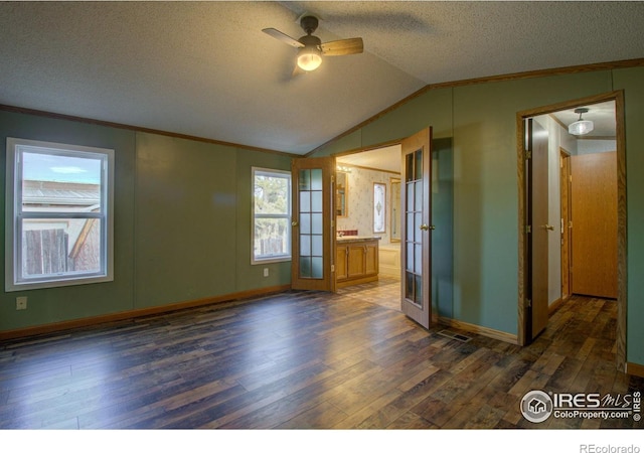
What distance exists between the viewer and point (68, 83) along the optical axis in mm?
2793

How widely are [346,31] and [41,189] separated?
11.4 feet

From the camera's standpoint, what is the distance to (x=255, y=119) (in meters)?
3.92

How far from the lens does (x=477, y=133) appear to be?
327 cm

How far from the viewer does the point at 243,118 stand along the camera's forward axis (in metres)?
3.87

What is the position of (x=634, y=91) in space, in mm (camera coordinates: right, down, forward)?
(2389, -1035, 2369)

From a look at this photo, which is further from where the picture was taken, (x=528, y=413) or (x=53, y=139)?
(x=53, y=139)

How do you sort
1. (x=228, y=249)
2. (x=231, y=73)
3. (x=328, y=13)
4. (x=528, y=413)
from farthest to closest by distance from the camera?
(x=228, y=249) → (x=231, y=73) → (x=328, y=13) → (x=528, y=413)

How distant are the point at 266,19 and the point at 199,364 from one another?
2.79 m

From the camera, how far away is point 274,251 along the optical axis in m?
5.24

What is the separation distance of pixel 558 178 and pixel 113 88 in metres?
5.51

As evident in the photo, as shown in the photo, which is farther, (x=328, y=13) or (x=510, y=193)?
(x=510, y=193)

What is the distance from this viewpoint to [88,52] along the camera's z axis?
8.09ft

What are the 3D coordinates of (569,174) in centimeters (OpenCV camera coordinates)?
(386, -81, 484)

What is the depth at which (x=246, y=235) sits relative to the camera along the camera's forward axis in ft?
15.6

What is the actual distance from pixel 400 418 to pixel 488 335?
71.4 inches

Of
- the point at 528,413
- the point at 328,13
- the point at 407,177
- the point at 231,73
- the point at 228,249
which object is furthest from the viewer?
the point at 228,249

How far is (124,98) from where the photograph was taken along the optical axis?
10.3 feet

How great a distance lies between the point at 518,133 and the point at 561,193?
241cm

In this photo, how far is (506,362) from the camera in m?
2.59

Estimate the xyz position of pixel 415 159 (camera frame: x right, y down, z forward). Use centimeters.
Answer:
(109, -78, 363)

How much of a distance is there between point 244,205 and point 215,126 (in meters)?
1.24

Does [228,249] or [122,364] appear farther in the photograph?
[228,249]
